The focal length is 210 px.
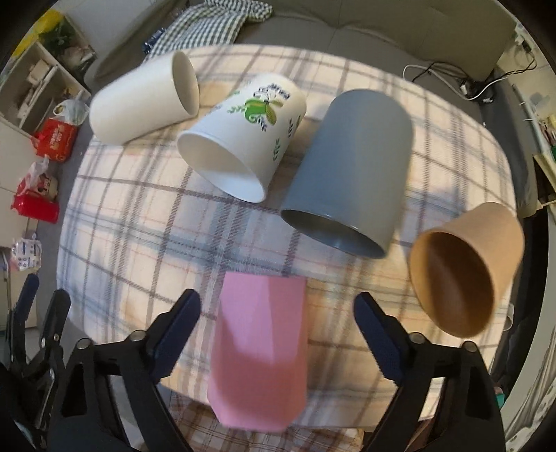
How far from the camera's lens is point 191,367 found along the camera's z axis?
14.9cm

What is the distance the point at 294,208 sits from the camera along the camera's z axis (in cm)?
10.3

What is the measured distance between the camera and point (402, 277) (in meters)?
0.16

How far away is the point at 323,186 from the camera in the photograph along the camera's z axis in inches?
3.94

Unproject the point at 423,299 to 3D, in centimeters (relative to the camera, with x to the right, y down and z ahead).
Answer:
(12.6, 5.8, 14.9)

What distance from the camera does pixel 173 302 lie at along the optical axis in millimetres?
157

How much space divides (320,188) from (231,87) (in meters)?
0.17

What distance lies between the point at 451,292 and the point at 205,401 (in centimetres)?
24.8

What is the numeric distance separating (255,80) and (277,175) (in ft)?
0.26

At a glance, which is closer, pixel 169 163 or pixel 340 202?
pixel 340 202

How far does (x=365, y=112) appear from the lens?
0.342 ft

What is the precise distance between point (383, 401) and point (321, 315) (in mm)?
120

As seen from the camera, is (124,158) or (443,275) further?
(124,158)

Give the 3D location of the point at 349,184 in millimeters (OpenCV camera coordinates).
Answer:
(34, -23, 98)

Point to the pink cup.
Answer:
[259, 348]

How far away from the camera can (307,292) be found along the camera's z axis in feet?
0.51

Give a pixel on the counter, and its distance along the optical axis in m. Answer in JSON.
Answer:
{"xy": [139, 209], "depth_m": 0.168}

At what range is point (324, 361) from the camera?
14.8 cm

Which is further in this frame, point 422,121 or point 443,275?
point 422,121
